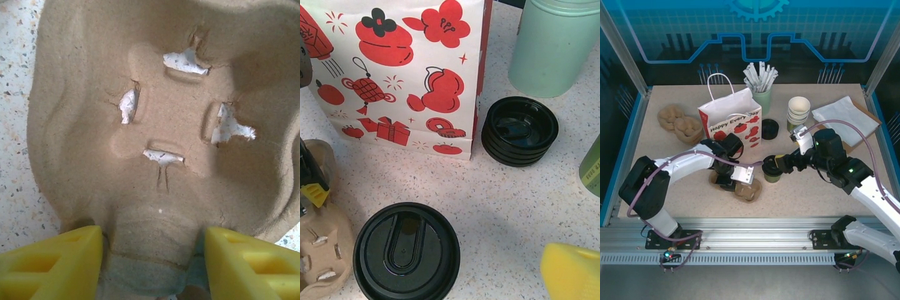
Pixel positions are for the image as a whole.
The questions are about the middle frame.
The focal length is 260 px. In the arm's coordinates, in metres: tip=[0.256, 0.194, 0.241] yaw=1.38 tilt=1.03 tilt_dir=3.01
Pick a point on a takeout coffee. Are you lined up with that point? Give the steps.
Takeout coffee: pixel (406, 256)
Spot straight below the gripper: (433, 290)
Offset right in the image: about -0.019 m
Offset up in the image: about 0.024 m
Image right, in the arm's axes = (cos(yaw), sin(yaw)) = (cos(1.38), sin(1.38)) = (0.190, 0.982)
Image up, in the arm's axes = (-sin(yaw), cos(yaw)) = (-0.982, 0.190)
Move = offset right * image right + offset up * image up = -0.019 * (0.190, 0.982) + 0.024 * (-0.982, 0.190) = (-0.027, -0.014) m
New position = tip + move = (0.256, 0.194) + (-0.027, -0.014) = (0.229, 0.180) m
Distance to move = sqrt((-0.027)^2 + (-0.014)^2) = 0.030 m
Lined up (within 0.02 m)? 0.030 >= 0.02, so no
